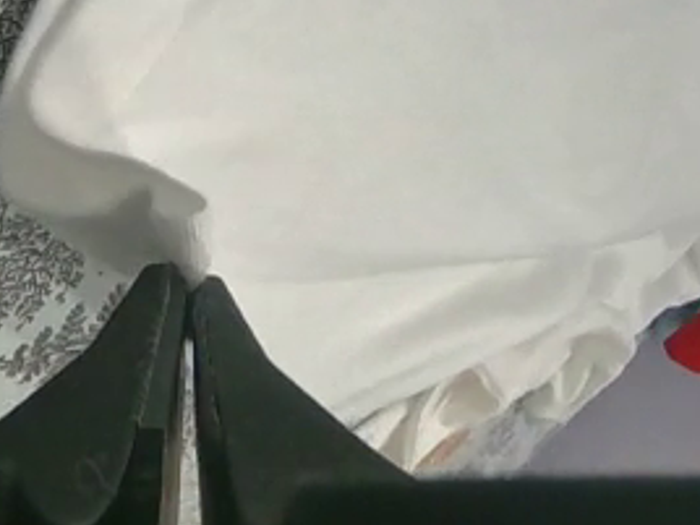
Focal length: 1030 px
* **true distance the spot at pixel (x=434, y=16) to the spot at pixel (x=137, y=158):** 3 inches
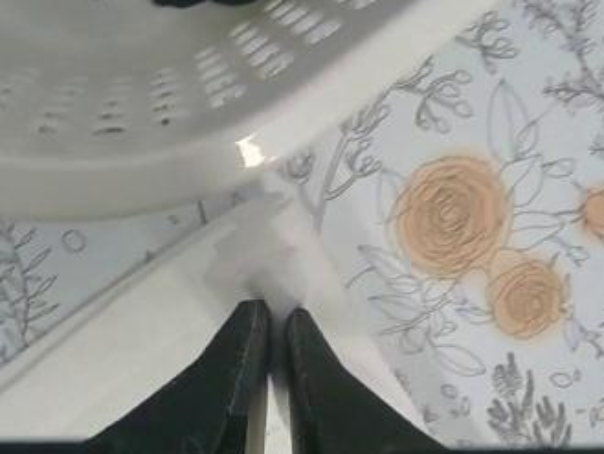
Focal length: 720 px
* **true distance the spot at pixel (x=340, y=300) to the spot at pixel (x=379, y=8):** 4 inches
